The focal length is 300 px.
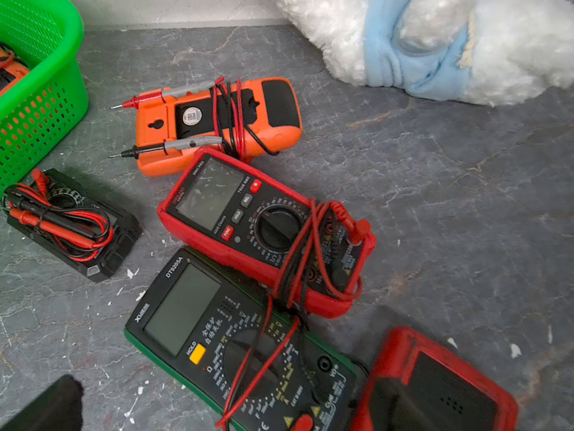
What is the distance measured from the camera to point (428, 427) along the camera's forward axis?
0.08 metres

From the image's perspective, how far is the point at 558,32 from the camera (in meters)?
0.29

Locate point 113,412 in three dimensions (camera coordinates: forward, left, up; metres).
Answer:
(0.220, 0.139, -0.148)

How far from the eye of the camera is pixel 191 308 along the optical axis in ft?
0.76

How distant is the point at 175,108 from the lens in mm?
298

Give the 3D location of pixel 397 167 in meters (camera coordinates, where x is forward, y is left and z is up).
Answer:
(0.341, -0.111, 0.046)

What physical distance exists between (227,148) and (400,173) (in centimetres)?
18.1

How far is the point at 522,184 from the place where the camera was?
347mm

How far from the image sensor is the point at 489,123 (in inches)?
14.78

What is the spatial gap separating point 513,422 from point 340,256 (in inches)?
5.80

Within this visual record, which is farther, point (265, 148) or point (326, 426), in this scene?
point (265, 148)

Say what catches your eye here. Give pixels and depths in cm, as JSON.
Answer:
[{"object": "black-faced green-cased multimeter", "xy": [236, 352], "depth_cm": 21.8}]

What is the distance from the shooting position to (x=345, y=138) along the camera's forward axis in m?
0.35

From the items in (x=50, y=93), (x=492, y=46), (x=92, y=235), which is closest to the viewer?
(x=92, y=235)

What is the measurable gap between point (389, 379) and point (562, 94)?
0.44 m

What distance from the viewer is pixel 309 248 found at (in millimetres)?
225

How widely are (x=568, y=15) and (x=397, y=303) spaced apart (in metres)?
0.26

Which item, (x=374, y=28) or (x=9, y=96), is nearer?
(x=9, y=96)
